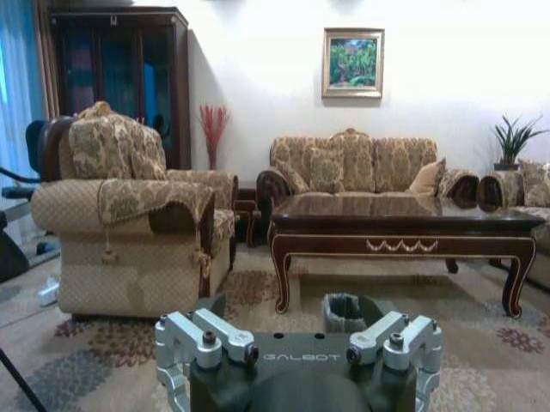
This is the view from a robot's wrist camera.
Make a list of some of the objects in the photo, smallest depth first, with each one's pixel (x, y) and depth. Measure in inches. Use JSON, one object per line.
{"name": "beige floral sofa", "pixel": [138, 237], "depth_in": 63.9}
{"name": "beige floral sofa", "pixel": [526, 190], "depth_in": 93.2}
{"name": "beige cushion", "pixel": [296, 182], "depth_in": 117.8}
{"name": "dark wooden side table", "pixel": [246, 208], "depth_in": 118.2}
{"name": "beige cushion", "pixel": [426, 181], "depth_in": 119.8}
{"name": "blue curtain", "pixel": [21, 89], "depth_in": 121.8}
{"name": "beige cushion", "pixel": [326, 166], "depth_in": 129.4}
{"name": "dark wooden cabinet", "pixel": [133, 59], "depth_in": 131.3}
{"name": "green potted plant", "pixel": [512, 138], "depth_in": 133.2}
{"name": "beige floral sofa", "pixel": [384, 166], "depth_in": 133.5}
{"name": "framed painting", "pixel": [353, 57], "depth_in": 140.9}
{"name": "red dried branch decoration", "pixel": [214, 120], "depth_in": 144.0}

